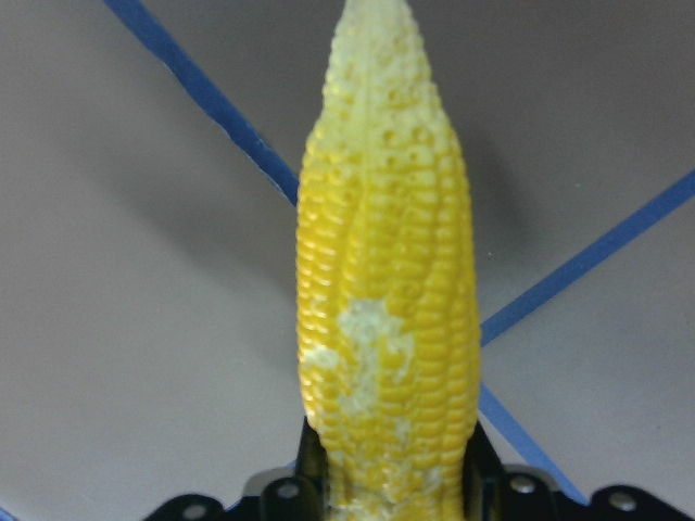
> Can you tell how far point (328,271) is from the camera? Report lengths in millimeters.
116mm
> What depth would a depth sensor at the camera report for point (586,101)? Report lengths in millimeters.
196mm
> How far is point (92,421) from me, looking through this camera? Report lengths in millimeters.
247mm
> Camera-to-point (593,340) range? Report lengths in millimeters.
231mm
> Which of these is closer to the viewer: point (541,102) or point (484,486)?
Point (484,486)
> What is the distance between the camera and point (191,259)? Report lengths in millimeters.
219mm
